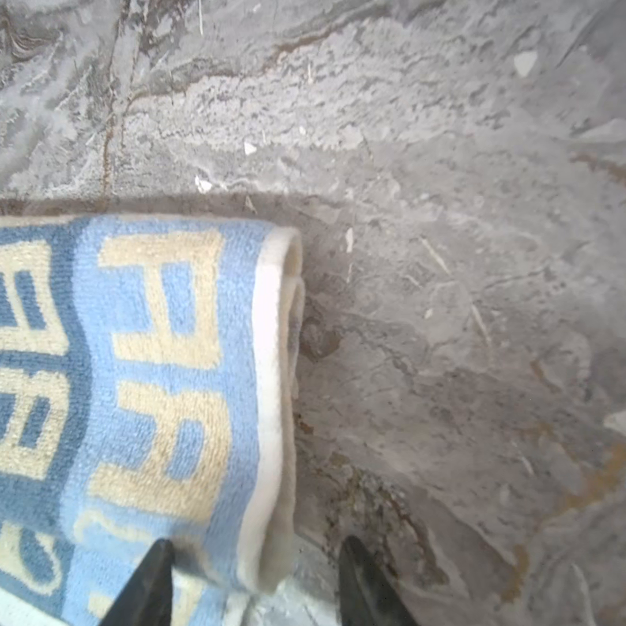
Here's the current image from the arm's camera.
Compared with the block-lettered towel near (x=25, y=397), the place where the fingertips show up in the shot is lower.
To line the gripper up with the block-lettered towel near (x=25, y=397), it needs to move 0.077 metres left.
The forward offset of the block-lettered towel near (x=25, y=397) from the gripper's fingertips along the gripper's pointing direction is 0.050 metres.
